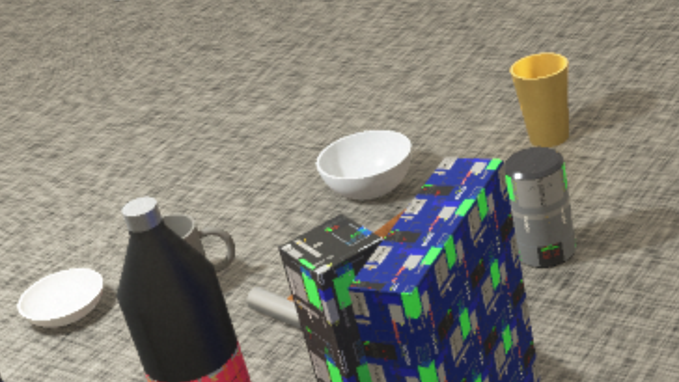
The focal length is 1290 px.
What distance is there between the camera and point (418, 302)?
0.921 meters

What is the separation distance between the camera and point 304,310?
1.246 metres

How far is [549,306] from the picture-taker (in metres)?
1.365

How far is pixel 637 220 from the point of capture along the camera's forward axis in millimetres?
1470

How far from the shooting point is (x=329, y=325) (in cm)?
120.8

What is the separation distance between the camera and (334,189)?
1.623m

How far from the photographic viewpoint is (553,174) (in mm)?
1370

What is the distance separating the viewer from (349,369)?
1.231m

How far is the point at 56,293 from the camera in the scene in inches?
62.68
